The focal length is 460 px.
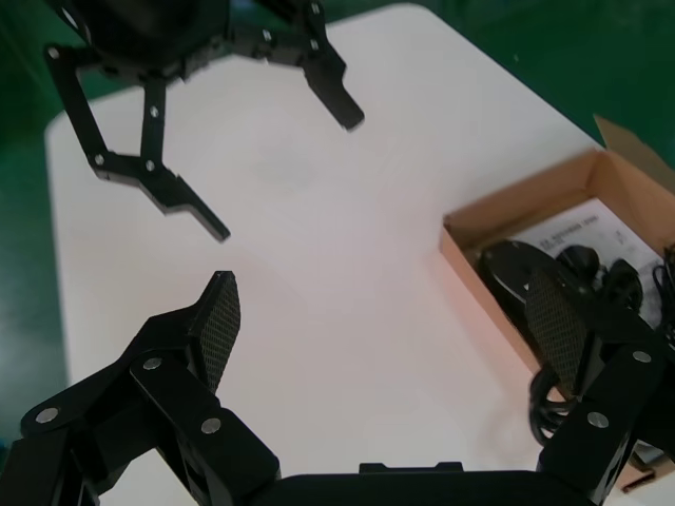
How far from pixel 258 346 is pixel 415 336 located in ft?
0.45

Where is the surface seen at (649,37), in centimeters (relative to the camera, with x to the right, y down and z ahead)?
(147.0, -101.8, 211.0)

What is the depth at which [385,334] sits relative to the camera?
15.84 inches

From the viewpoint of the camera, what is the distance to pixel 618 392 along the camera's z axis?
0.08m

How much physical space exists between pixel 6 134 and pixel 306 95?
210.8 centimetres

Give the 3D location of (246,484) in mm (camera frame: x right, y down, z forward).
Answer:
(-14, 34, 68)

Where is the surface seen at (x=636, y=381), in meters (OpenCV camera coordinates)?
(0.058, 0.025, 0.087)

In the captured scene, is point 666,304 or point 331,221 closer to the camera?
point 666,304

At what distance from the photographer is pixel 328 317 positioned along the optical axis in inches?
16.49

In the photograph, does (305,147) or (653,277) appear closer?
(653,277)

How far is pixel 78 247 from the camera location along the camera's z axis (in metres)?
0.50

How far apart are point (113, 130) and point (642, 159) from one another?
655mm

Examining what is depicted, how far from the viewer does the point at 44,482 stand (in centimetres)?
7.3

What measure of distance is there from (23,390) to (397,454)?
4.564 feet

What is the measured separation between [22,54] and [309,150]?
2782 millimetres

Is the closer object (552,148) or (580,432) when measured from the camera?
(580,432)

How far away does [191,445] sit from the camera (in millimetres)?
77

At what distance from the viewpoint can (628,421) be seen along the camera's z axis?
3.01 inches

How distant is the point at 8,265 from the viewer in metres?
1.64

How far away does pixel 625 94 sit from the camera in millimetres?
1876

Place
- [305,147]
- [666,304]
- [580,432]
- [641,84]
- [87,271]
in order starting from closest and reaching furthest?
[580,432] → [666,304] → [87,271] → [305,147] → [641,84]

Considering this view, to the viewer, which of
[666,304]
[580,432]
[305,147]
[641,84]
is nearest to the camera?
[580,432]

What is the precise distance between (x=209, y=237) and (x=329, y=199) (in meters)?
0.14
